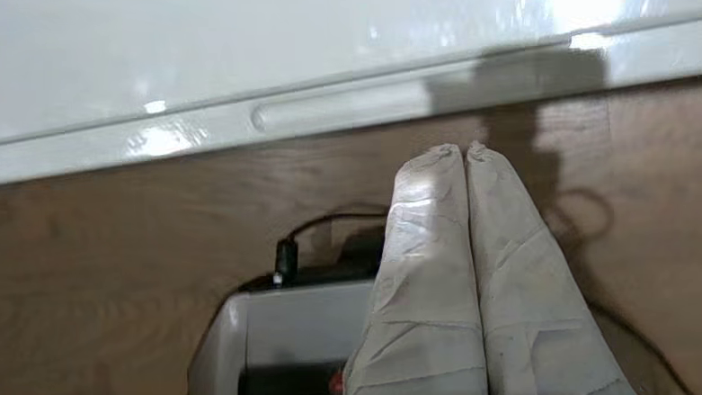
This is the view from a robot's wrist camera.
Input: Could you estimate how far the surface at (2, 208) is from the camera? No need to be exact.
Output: approximately 1125 millimeters
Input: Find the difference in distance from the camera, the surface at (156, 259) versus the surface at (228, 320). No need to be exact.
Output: approximately 325 millimeters
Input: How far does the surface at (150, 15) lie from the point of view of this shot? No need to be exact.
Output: approximately 257 millimeters
